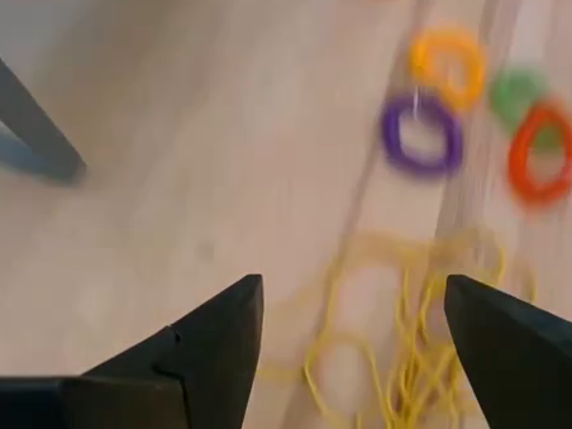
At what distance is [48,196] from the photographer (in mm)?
212

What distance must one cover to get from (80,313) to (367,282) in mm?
137

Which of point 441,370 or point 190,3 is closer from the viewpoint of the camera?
point 441,370

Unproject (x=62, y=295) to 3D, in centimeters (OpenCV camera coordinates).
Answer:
(-10.4, 3.8, 19.8)

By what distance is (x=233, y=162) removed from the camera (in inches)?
8.88

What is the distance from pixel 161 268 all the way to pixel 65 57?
138mm

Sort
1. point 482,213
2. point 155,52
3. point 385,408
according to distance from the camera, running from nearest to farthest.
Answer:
point 385,408
point 482,213
point 155,52

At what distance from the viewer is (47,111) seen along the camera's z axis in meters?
0.23

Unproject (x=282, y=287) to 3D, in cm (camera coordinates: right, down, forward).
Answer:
(-0.1, 3.6, 20.4)

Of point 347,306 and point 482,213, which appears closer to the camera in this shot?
point 347,306

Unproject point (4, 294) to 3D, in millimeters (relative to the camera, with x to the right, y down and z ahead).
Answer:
(-129, 37, 197)

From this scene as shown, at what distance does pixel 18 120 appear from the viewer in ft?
0.55

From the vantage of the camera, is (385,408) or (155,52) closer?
(385,408)

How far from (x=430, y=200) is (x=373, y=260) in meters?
0.05

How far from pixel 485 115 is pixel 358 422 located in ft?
0.62

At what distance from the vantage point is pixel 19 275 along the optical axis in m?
0.20

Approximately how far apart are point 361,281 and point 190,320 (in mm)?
140

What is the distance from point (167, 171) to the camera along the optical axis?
0.22 meters

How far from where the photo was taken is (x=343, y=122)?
238 mm

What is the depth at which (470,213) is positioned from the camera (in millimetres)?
222

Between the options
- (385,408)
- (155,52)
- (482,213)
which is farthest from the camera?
(155,52)

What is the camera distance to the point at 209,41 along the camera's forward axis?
0.828 ft

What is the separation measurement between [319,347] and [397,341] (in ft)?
0.13
